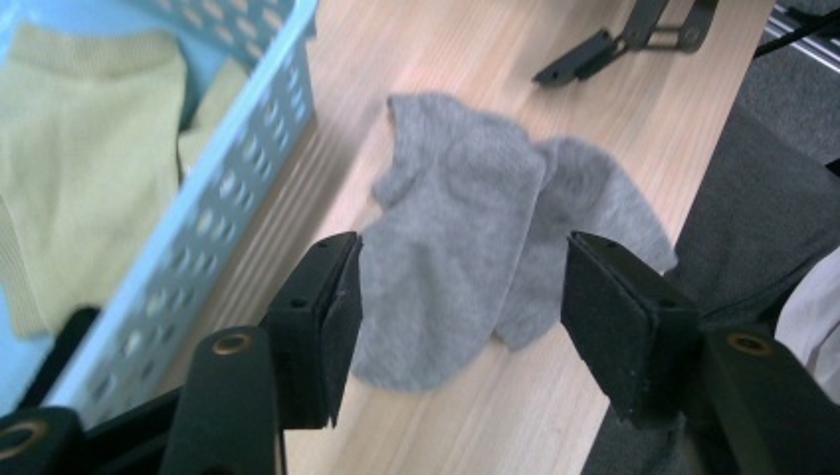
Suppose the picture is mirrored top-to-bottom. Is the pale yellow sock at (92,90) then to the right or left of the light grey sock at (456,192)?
left
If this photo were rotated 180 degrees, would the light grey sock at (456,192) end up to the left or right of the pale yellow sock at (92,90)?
left
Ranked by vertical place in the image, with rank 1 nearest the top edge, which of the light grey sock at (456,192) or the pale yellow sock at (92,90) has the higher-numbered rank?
the light grey sock
